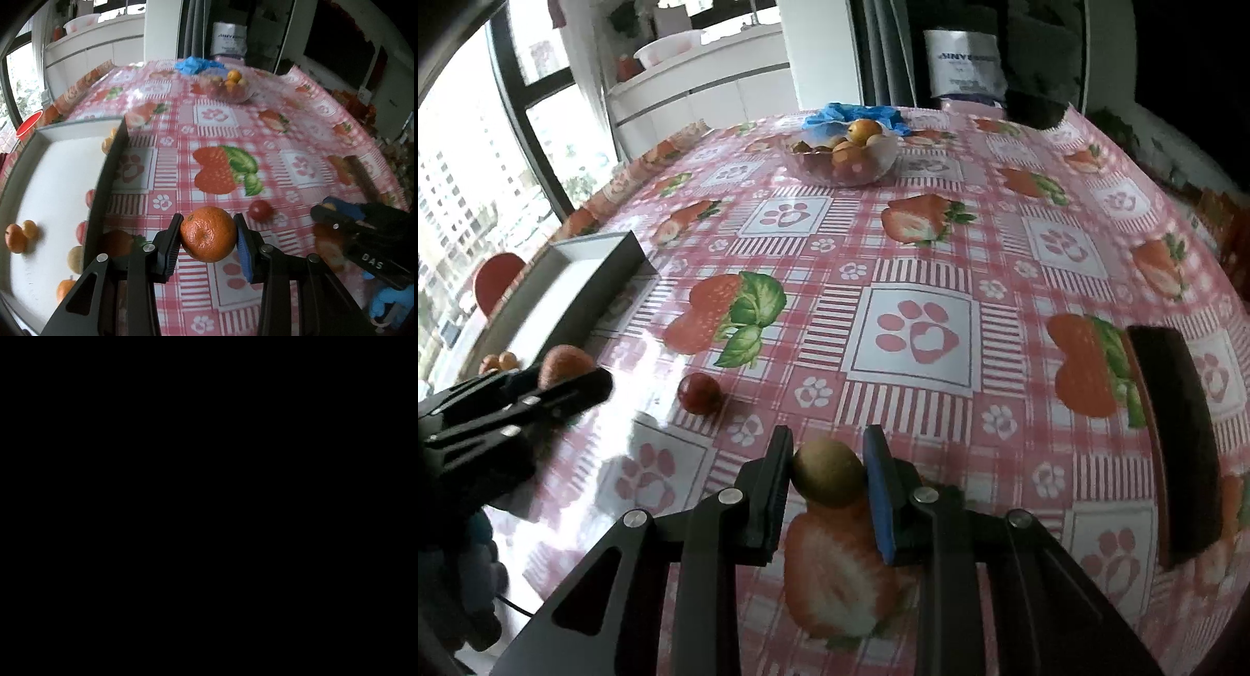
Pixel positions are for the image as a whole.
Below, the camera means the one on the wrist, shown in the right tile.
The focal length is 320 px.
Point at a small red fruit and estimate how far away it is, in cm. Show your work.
Position in the image: (699, 393)
Endpoints: (694, 415), (708, 374)
Apparent size = √((708 - 694)² + (415 - 374)²) = 43 px
True size ≈ 2.3 cm
Depth = focal length × true size / apparent size = 320 × 2.3 / 43 = 17.1 cm
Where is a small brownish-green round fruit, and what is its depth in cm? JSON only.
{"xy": [829, 473], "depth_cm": 10.3}
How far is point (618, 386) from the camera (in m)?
0.194
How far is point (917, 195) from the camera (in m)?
0.267
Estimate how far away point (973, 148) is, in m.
0.340
